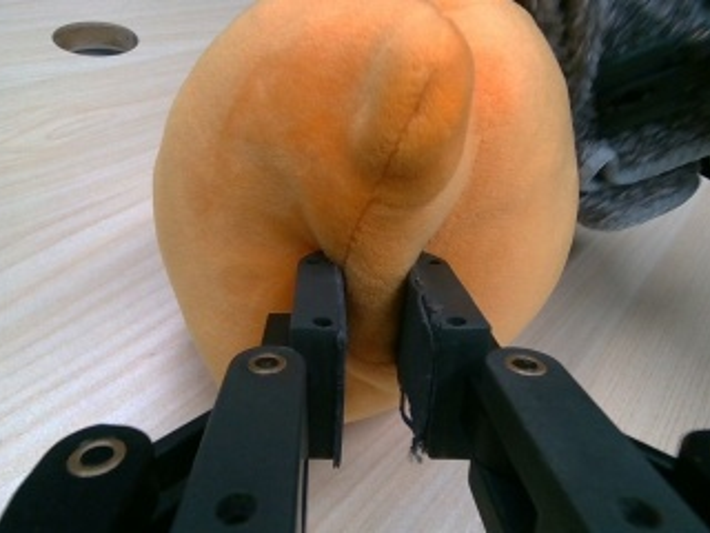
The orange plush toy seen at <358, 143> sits 0.08 meters from the camera.
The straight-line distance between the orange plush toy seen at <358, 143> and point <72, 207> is 0.16 meters.
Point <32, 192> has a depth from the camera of 0.19 meters.
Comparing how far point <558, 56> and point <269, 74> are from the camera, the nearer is point <269, 74>.
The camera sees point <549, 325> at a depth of 0.21 meters.
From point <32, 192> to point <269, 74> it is 0.16 meters.
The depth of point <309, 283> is 0.09 meters.
